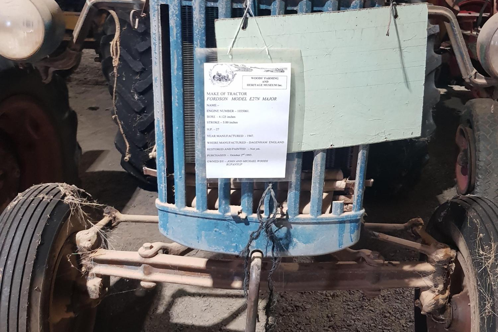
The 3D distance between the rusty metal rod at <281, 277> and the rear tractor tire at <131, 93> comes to 1.03 metres.
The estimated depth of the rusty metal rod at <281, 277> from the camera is 1.67 metres.
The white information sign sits 1.36 metres from the camera.
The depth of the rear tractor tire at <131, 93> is 2.23 metres.
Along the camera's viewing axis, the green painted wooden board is 1.37 metres out.
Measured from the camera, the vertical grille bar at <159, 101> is 1.45 metres away.
